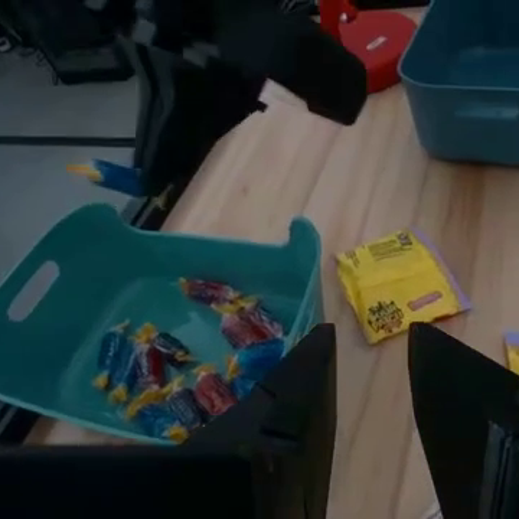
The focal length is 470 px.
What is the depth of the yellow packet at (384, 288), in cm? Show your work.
Real size ~ 7.1 cm
Opposite edges: (349, 302), (443, 266)
Size in the image = sqrt((443 - 349)**2 + (302 - 266)**2) = 101 px
Distance = focal length * real size / size in the image = 470 * 7.1 / 101 = 33.0 cm
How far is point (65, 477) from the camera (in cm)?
3.5
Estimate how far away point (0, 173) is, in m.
2.186
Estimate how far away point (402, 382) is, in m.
0.284
